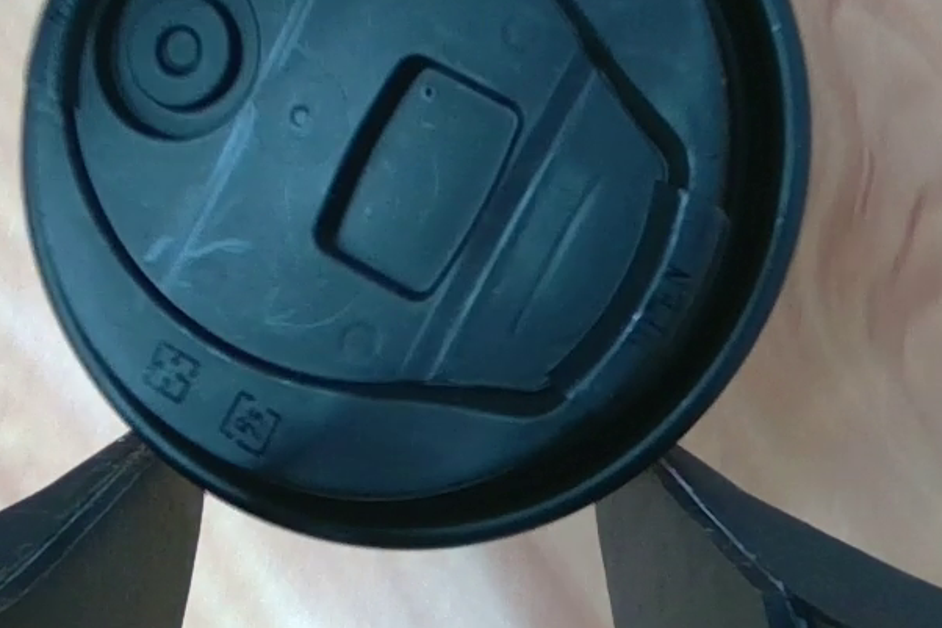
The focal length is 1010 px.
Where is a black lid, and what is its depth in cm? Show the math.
Location: (420, 83)
Opposite edges: (25, 154), (805, 154)
Size in pixels = 805 - 25 = 780 px
Real size ≈ 7.7 cm
Depth = focal length × real size / size in pixels = 1010 × 7.7 / 780 = 10.0 cm
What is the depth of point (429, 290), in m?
0.10
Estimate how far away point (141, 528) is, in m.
0.12
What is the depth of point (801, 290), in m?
0.19
